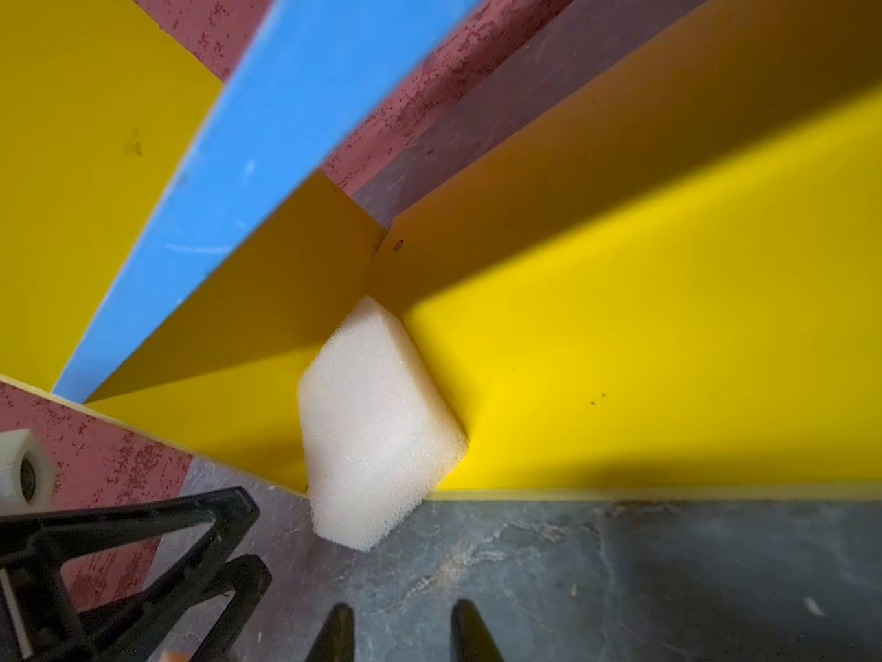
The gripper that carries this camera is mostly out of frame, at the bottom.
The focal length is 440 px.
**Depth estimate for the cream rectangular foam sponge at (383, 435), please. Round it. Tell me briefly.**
About 7 inches.

